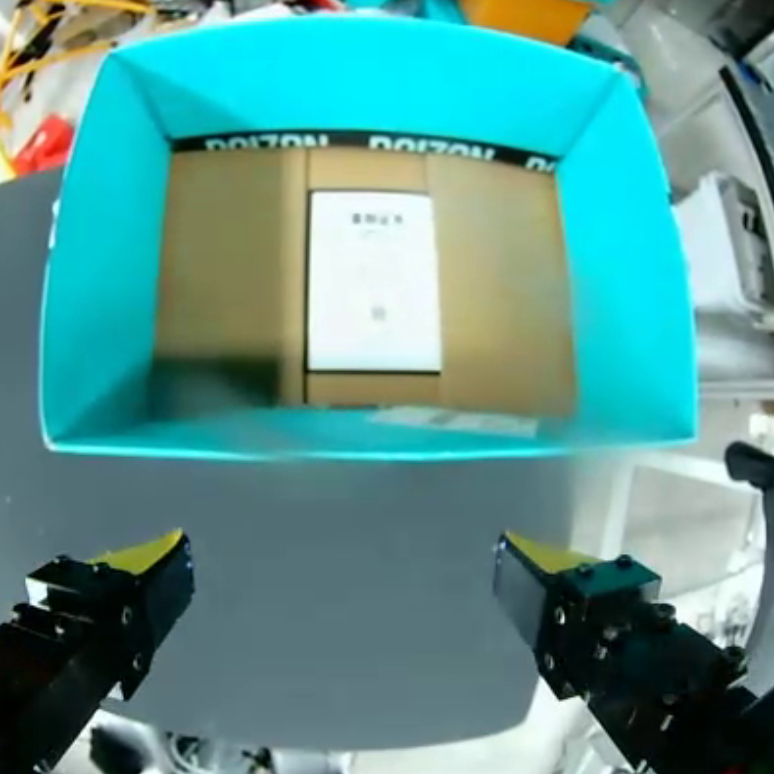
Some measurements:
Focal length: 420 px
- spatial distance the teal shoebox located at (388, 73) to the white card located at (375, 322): 21 cm.
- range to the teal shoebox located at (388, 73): 24 cm.
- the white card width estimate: 11 cm.
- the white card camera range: 35 cm.
